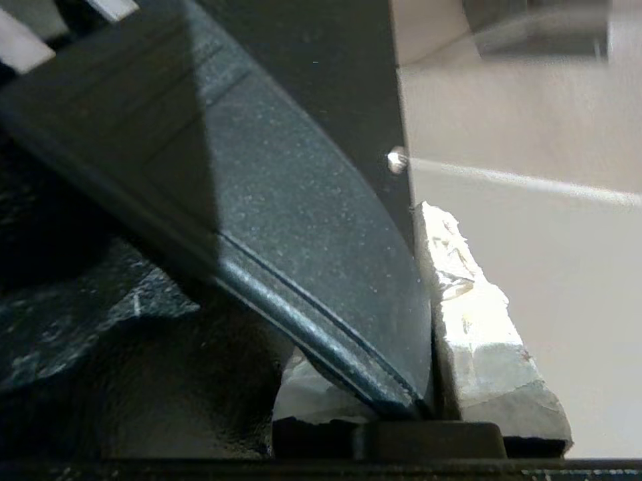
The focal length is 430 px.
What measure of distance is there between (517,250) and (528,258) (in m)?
0.017

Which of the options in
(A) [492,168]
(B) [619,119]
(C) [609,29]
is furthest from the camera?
(A) [492,168]

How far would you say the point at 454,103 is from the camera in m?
0.409

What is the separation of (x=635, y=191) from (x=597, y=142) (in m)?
0.102

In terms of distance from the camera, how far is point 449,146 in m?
0.497

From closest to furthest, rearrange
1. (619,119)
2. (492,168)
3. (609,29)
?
(609,29), (619,119), (492,168)

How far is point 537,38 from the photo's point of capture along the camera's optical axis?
0.959 feet

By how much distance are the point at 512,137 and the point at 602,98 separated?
0.348 feet

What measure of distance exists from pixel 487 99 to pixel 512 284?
0.214 metres

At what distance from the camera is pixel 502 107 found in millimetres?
387

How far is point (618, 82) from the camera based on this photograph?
11.90 inches

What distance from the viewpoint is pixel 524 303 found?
0.459m

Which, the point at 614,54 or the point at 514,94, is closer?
the point at 614,54

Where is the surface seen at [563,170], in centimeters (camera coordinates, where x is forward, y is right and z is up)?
(44.5, 26.2, 7.6)

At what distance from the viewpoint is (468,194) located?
55.0 cm

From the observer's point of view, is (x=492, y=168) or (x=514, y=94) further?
(x=492, y=168)

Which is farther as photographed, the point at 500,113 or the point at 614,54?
the point at 500,113

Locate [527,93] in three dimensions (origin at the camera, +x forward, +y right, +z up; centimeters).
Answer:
(35.2, 17.6, 12.5)

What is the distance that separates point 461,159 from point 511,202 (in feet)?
0.269

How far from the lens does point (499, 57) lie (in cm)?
32.3

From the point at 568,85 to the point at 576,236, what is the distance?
19.8cm

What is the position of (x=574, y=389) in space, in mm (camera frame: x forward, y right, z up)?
(392, 242, -143)

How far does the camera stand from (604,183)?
0.441m
